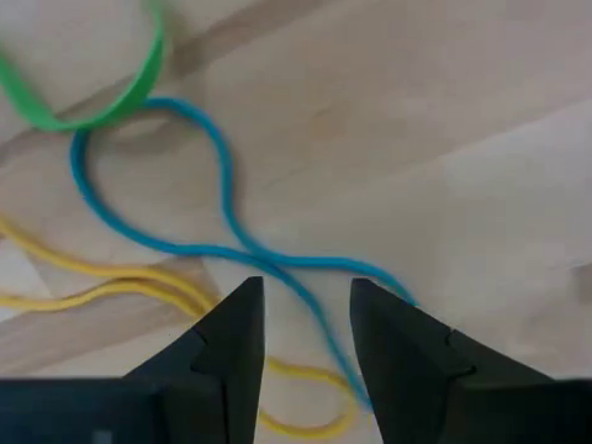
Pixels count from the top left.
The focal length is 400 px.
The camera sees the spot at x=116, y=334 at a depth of 13.0 centimetres.
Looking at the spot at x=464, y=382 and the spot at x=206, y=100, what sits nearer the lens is the spot at x=464, y=382.
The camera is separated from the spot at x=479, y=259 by 11.5 centimetres.
